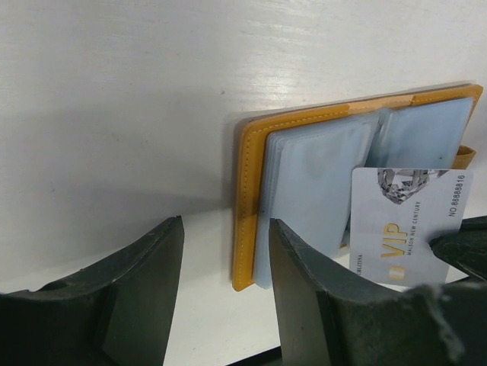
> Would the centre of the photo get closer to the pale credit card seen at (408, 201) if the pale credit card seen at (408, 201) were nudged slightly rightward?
No.
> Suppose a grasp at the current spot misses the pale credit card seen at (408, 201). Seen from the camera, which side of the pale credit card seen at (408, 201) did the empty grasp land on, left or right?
Left.
